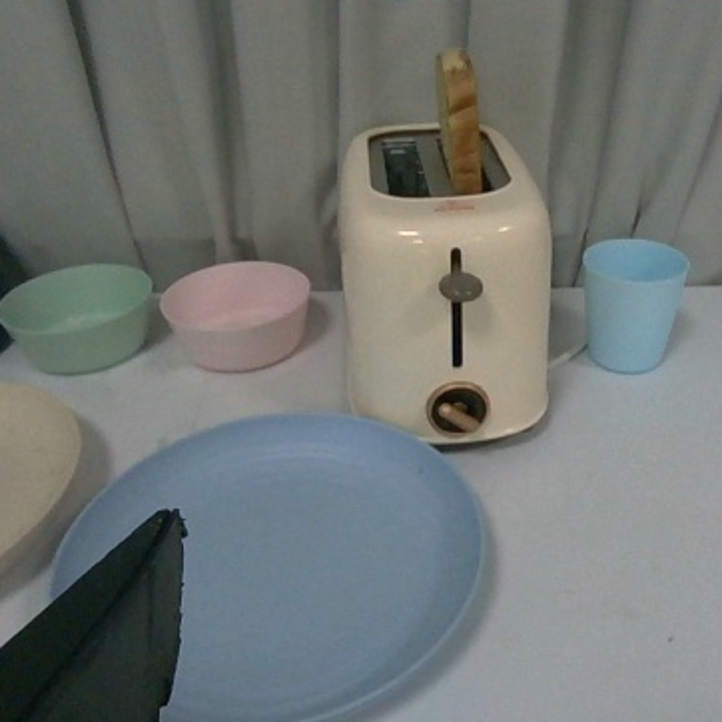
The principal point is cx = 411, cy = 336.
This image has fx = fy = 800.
**Question:** Estimate the position of the toaster with respect to the gripper's fingertips: three numbers x, y, z in inches, camera axes x right, y down, z forward.
**Answer:** (0.4, -2.4, 13.9)

